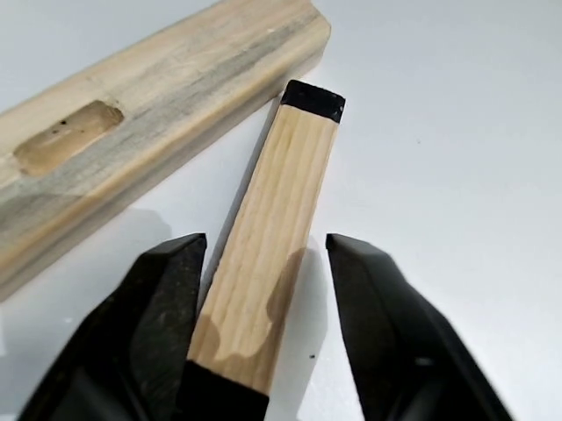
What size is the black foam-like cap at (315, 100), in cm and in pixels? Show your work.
Physical size ≈ 2.8 cm
Endpoints: (285, 91), (342, 109)
Apparent size = √((342 − 285)² + (109 − 91)²) = 60 px
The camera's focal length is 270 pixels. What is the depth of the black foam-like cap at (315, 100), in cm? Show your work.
Depth = focal length × physical size / apparent size = 270 × 2.8 / 60 = 12.6 cm
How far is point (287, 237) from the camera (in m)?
0.103
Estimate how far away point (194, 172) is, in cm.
12.2
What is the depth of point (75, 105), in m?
0.096
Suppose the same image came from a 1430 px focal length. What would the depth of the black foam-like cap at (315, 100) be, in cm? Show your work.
Depth = focal length × physical size / apparent size = 1430 × 2.8 / 60 = 66.7 cm
